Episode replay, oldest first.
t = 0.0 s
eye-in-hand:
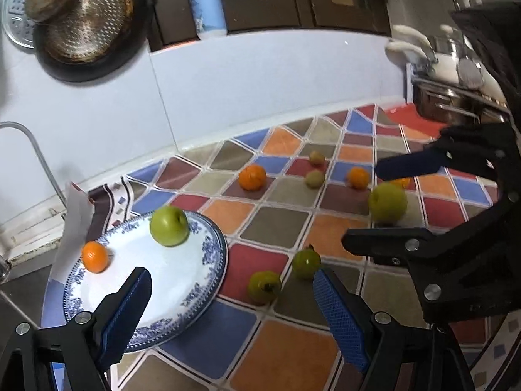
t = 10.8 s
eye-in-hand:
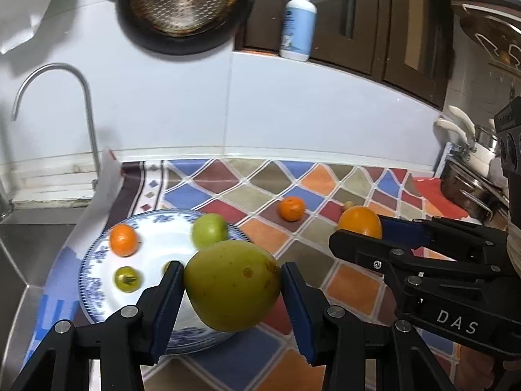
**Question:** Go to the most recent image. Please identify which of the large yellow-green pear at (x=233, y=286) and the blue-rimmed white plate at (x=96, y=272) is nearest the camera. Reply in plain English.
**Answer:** Of the large yellow-green pear at (x=233, y=286) and the blue-rimmed white plate at (x=96, y=272), the camera is closer to the large yellow-green pear.

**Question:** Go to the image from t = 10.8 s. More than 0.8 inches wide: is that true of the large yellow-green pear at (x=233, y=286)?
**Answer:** yes

